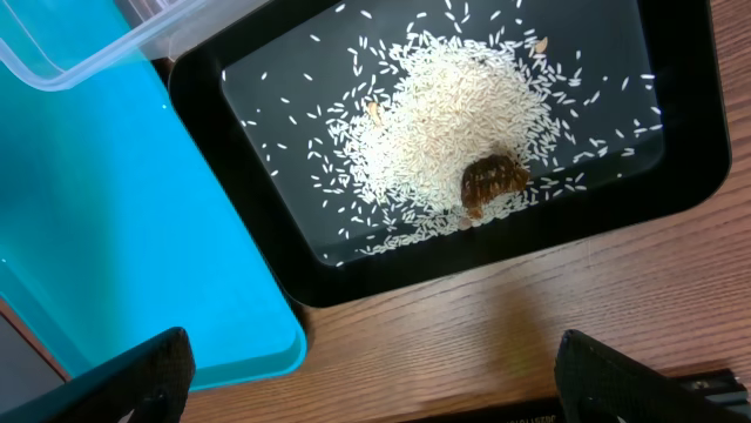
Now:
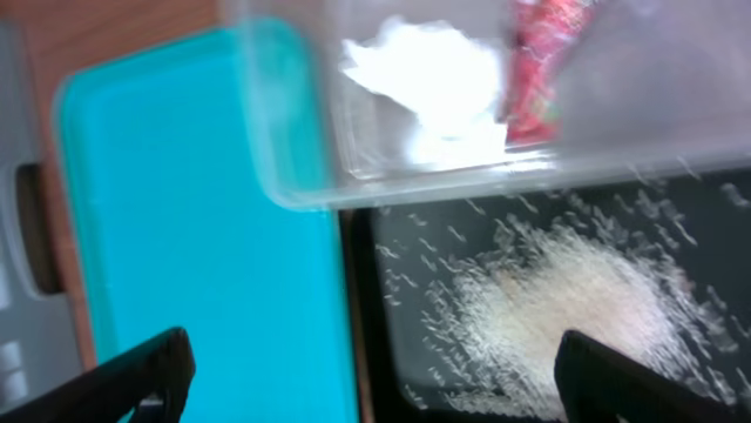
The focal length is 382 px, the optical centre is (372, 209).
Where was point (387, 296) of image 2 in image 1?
[265, 170]
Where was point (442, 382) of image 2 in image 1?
[347, 234]
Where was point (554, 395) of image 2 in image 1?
[449, 207]
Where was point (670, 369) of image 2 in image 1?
[545, 142]
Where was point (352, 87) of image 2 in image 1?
out of view
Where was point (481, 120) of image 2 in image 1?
out of view
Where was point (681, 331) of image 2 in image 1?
[546, 99]
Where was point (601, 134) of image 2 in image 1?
out of view
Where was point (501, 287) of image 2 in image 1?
[366, 116]
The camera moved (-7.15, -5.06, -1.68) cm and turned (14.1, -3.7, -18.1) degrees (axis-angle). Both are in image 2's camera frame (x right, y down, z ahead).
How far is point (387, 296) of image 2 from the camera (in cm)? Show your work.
Same point in image 1: (265, 170)
Lens distortion: small
Without the rotation = (265, 170) rotated by (-14.1, 3.7, 18.1) degrees = (294, 236)
Disparity in x = 294 - 387 = -93 px
Pixels from centre = 294 - 372 = -78 px
Depth = (focal length * move right - pixels from centre * move ahead) / disparity = (382 * (-7.15) - (-78) * (-1.68)) / (-93) = (-2731.3 - 131.04) / (-93) = -2862.34 / (-93) = 30.8 cm
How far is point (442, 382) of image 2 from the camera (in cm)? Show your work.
Same point in image 1: (347, 234)
Lens distortion: small
Without the rotation = (347, 234) rotated by (-14.1, 3.7, 18.1) degrees = (349, 324)
Disparity in x = 349 - 442 = -93 px
Pixels from centre = 349 - 372 = -23 px
Depth = (focal length * move right - pixels from centre * move ahead) / disparity = (382 * (-7.15) - (-23) * (-1.68)) / (-93) = (-2731.3 - 38.64) / (-93) = -2769.94 / (-93) = 29.8 cm
